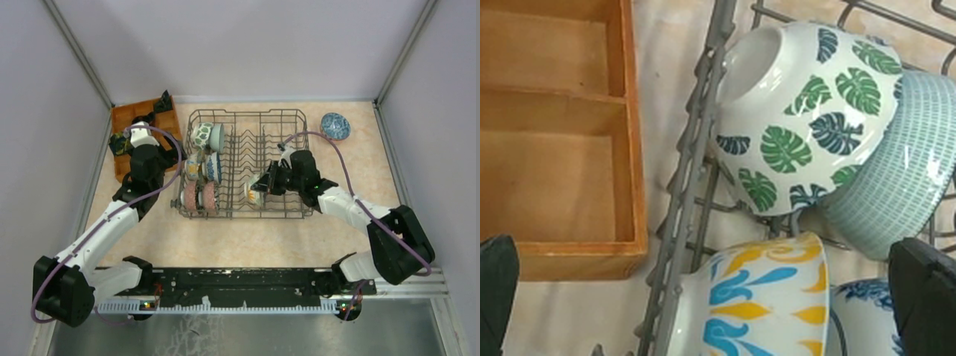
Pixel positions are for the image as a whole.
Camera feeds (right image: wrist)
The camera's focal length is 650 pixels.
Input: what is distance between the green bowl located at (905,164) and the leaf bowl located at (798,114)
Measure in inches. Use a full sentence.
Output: A string stretched from the green bowl located at (905,164) to the leaf bowl located at (798,114) would measure 2.3 inches.
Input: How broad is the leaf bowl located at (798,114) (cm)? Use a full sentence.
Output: Side to side, the width of the leaf bowl located at (798,114) is about 8.4 centimeters.
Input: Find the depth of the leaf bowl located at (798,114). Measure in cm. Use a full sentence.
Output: From the lens, the leaf bowl located at (798,114) is about 31.0 centimeters away.
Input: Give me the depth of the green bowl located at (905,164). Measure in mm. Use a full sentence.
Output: From the lens, the green bowl located at (905,164) is about 316 millimeters away.
